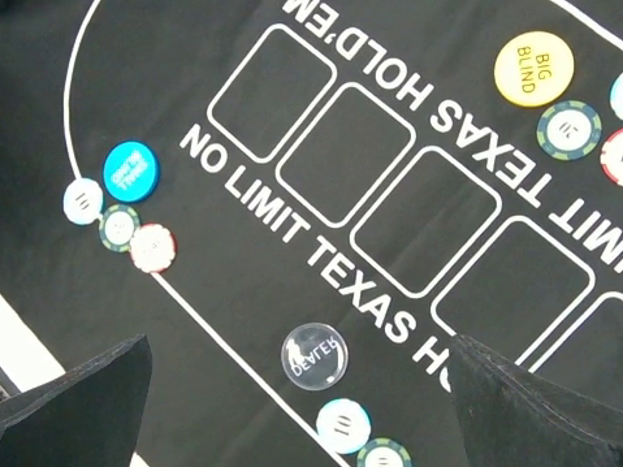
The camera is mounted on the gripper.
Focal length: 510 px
1. What's the minimum gripper opening that fits around the yellow BIG BLIND disc seen at <535, 64>?
2.1 inches wide.
2. Estimate how far from the lens the yellow BIG BLIND disc seen at <535, 64> is.
Roughly 13.6 inches.
